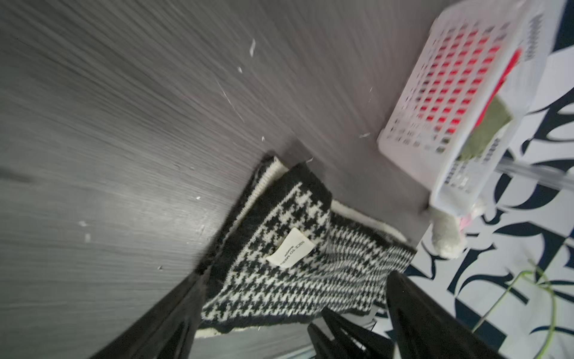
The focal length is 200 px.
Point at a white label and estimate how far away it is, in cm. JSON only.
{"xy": [296, 247], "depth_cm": 24.1}
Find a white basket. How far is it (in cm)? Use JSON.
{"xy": [479, 31], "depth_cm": 21.9}
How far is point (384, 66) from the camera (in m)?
0.245
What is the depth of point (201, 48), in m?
0.130
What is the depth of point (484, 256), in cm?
67.8
